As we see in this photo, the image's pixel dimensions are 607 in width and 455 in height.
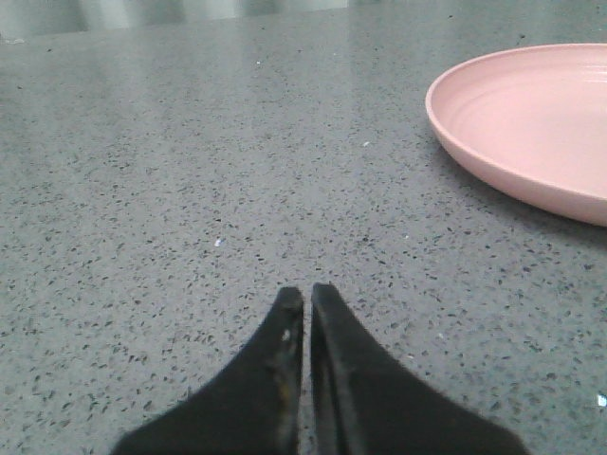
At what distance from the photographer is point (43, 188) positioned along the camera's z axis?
271 millimetres

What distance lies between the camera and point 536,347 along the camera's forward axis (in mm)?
158

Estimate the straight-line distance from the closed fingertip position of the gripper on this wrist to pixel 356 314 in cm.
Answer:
6.2

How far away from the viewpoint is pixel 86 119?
355 mm

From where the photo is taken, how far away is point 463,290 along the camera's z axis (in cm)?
18.2

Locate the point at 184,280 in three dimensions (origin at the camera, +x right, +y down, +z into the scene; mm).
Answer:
(-50, 30, 197)

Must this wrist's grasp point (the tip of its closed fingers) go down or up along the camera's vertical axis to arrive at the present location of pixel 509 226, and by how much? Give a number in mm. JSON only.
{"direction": "up", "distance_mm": 25}

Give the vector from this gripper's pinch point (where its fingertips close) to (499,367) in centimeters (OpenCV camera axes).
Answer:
(6.4, 1.8, 3.6)

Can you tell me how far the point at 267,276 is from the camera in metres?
0.20

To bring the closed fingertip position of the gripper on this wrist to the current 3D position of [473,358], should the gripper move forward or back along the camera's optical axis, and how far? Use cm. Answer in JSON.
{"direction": "forward", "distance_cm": 4.0}

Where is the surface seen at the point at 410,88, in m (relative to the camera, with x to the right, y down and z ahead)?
(0.082, -0.093, 0.361)

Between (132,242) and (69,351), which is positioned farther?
(132,242)

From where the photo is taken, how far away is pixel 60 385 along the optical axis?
0.520 feet

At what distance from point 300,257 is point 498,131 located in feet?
0.51

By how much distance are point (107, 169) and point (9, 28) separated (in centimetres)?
45.6

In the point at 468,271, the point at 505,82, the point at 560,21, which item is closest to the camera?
the point at 468,271

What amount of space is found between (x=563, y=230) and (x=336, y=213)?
101mm

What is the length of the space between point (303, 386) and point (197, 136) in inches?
9.50

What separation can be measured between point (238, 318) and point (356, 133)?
16.5 centimetres

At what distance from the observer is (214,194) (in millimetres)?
252

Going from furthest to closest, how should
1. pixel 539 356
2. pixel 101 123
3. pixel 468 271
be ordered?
pixel 101 123 > pixel 468 271 > pixel 539 356

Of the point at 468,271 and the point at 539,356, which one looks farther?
the point at 468,271

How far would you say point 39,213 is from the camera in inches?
9.80

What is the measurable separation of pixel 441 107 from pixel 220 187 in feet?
0.45

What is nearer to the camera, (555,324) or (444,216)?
(555,324)

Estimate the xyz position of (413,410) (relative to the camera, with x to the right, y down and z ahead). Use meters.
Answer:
(0.014, 0.026, 0.061)

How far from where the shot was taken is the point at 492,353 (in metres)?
0.16
